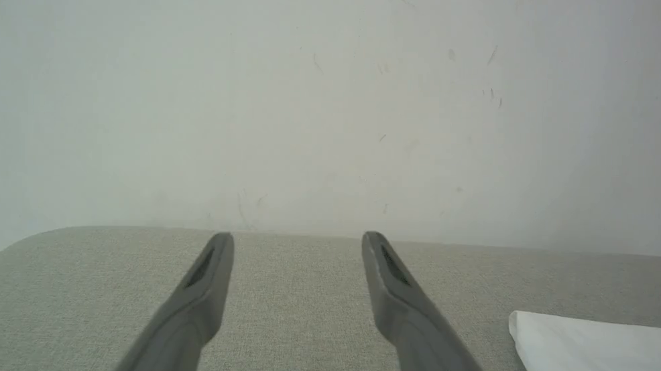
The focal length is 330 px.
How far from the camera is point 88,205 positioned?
0.56m

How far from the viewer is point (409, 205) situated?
0.61 meters

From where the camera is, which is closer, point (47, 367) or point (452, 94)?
point (47, 367)

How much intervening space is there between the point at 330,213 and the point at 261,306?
1.021 feet

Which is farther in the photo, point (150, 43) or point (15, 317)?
point (150, 43)

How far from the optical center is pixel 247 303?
307 mm

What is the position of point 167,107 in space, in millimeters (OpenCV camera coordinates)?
(-257, -124, 509)

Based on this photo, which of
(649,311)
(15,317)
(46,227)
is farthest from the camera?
(46,227)

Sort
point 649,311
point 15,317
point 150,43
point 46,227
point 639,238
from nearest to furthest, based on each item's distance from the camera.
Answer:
point 15,317 < point 649,311 < point 150,43 < point 46,227 < point 639,238

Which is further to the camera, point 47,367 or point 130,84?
point 130,84

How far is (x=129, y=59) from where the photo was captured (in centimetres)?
47.6

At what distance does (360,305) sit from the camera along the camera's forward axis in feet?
1.00

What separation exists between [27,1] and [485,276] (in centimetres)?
70.8

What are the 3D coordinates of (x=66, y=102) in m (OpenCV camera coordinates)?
(-0.419, -0.133, 0.492)

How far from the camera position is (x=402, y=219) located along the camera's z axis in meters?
0.62

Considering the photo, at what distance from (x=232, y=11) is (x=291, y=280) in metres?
0.38

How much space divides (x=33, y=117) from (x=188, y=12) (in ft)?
1.03

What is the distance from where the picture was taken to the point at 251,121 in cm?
52.7

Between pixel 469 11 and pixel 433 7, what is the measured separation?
0.06 metres

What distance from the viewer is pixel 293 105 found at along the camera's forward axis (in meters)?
0.52

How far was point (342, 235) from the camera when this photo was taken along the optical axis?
619 millimetres

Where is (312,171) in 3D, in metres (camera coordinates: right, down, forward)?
(-0.032, -0.024, 0.568)

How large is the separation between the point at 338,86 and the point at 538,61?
1.028ft
